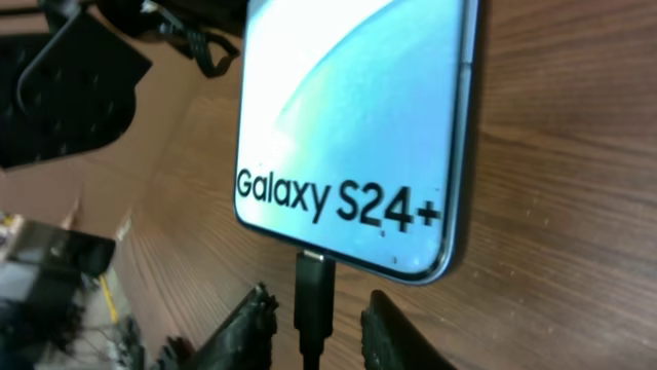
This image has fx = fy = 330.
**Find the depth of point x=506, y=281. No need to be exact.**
Roughly 23 centimetres.

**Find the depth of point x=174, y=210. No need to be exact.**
Roughly 64 centimetres.

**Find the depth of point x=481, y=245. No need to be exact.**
Roughly 25 centimetres.

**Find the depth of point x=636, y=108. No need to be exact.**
Roughly 22 centimetres.

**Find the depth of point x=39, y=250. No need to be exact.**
Roughly 325 centimetres.

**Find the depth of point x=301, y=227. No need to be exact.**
Roughly 8 centimetres.

